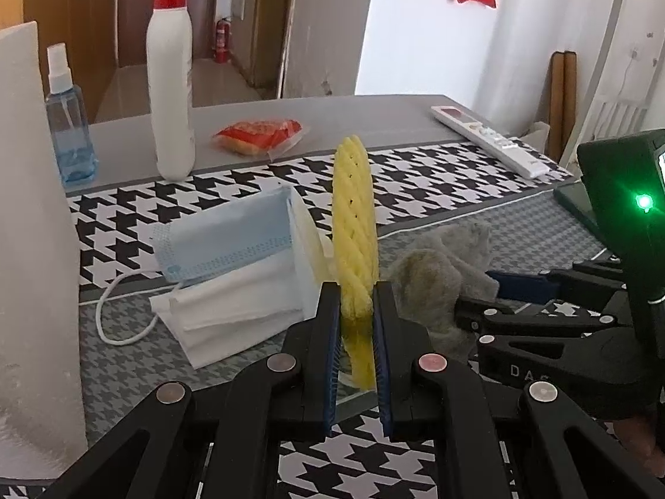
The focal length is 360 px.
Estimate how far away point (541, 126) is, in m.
1.979
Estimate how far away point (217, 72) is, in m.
2.970
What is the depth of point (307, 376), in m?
0.076
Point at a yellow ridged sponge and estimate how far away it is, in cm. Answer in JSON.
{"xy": [353, 200], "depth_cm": 14.0}
